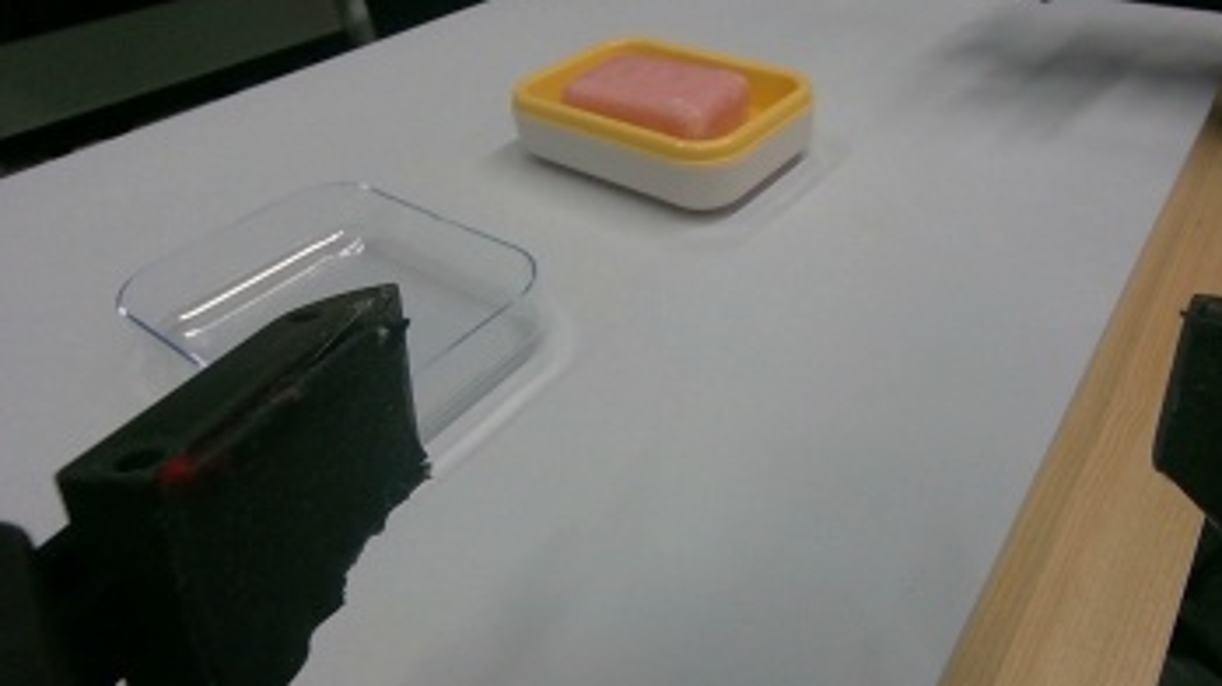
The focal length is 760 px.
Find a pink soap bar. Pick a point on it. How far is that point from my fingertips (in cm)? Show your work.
Where the fingertips would meet: pixel (779, 341), depth ≈ 11.4 cm
Pink soap bar: pixel (674, 96), depth ≈ 33.8 cm
Forward = object depth - fingertip depth = 33.8 - 11.4 = 22.4 cm
Right of the fingertips ≈ -2.8 cm
Down from the fingertips ≈ -9.4 cm
Total distance = √(forward² + right² + down²) = √(22.4² + (-2.8)² + (-9.4)²) = 24.5 cm
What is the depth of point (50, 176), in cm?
39.6
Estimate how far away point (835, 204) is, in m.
0.34
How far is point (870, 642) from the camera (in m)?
0.18
